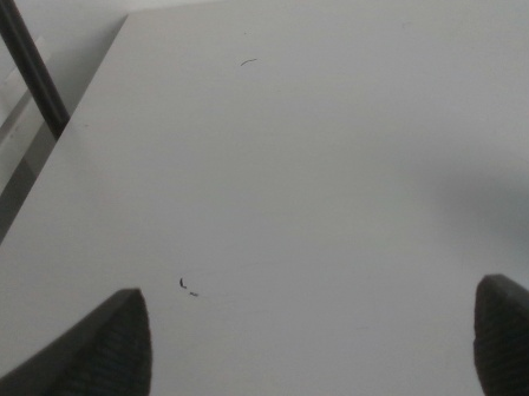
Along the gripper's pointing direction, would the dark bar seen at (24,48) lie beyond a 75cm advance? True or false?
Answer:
False
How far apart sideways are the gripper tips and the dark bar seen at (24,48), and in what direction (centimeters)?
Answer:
I'd say 21.2cm left.
